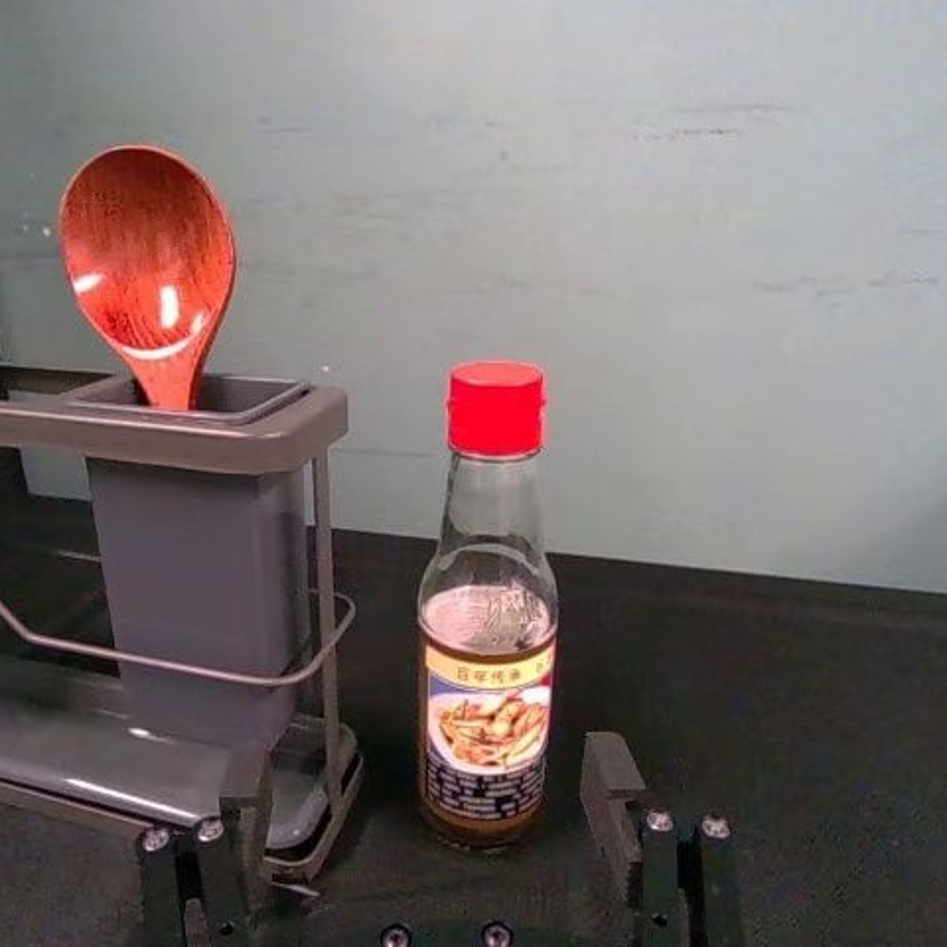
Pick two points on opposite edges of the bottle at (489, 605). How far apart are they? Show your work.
Actual span ≈ 4.5 cm
Opposite edges: (419, 605), (557, 605)
Span in pixels = 557 − 419 = 138 px
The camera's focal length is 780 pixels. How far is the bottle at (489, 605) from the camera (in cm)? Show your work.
Depth = focal length × actual span ÷ span in pixels = 780 × 4.5 ÷ 138 = 25.4 cm
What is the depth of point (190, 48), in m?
0.746
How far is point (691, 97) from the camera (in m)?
0.651
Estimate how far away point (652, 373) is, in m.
0.737
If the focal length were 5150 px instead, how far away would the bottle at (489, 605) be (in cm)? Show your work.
Depth = focal length × actual span ÷ span in pixels = 5150 × 4.5 ÷ 138 = 167.9 cm
